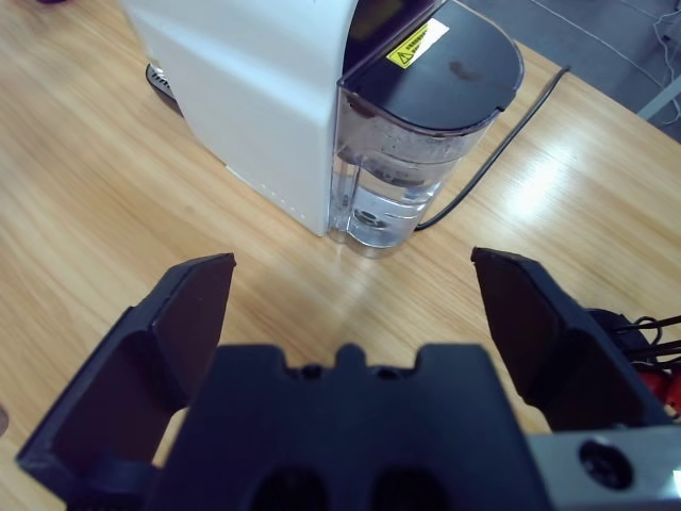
coffee machine position in the image	(250, 96)
depth of the point at (417, 166)	17.2 cm
